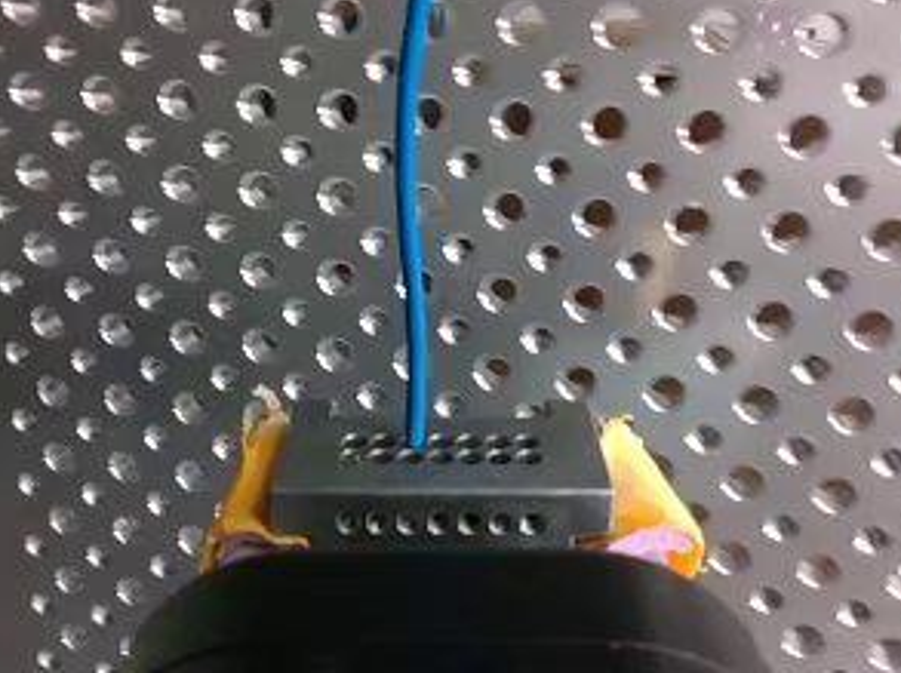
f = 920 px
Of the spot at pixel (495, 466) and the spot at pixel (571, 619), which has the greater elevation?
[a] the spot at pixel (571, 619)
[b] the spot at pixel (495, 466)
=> [a] the spot at pixel (571, 619)
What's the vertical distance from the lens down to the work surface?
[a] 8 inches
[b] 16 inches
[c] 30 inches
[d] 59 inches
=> [a] 8 inches
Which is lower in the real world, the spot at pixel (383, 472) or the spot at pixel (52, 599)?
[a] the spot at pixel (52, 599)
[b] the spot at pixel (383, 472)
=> [a] the spot at pixel (52, 599)
